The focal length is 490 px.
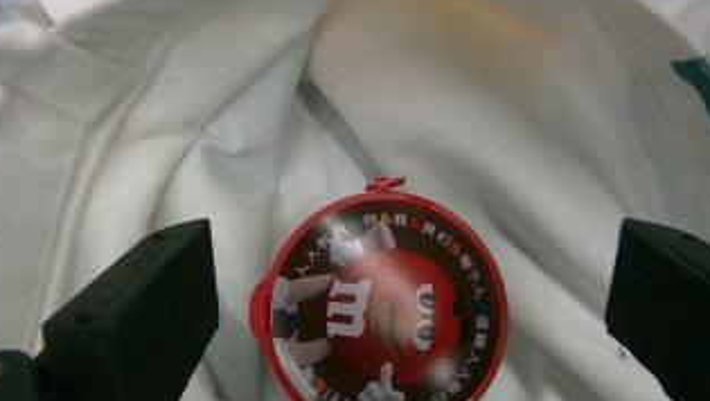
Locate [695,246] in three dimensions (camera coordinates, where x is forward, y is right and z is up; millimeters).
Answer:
(80, 57, -8)

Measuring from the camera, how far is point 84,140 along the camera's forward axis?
0.163 metres

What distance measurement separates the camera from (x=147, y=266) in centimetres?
7.7

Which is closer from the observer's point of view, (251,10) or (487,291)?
(487,291)

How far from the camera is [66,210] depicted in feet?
0.515

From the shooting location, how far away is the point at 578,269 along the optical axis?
15.5 centimetres

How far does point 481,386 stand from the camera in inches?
4.82

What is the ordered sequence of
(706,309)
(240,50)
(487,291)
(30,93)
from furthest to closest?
(240,50) → (30,93) → (487,291) → (706,309)

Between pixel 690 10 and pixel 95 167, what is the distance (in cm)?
21.5

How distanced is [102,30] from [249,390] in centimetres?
12.0

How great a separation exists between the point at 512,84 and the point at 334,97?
0.215 feet

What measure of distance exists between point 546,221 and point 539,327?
38mm

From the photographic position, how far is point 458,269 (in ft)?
0.418

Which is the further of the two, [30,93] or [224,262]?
[224,262]

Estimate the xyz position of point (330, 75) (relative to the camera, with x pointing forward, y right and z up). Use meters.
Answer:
(0.186, -0.009, 0.047)

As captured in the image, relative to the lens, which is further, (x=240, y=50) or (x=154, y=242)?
(x=240, y=50)

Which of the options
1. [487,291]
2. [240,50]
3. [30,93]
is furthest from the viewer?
[240,50]

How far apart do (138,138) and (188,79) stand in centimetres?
2.7

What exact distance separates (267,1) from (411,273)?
0.317ft

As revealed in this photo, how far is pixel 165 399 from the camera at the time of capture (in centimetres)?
7.7

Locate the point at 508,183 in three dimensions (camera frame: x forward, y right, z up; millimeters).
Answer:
(160, 51, 6)

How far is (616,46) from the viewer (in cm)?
13.5

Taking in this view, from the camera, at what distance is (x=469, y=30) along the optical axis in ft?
0.568
